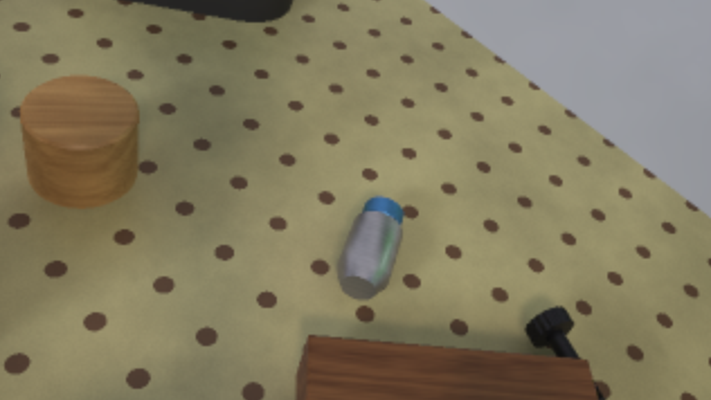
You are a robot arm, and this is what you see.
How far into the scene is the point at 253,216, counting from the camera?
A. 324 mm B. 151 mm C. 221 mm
A

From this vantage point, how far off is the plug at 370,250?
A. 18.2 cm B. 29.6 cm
B

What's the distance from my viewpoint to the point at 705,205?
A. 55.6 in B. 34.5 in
A

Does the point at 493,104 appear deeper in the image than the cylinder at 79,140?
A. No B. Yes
B

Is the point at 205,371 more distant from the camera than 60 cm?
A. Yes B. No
B

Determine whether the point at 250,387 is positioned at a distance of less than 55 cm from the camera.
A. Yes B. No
A

